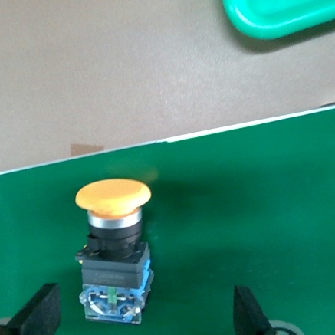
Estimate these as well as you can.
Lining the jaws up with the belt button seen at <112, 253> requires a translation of 0.019 metres to the left and 0.024 metres up.
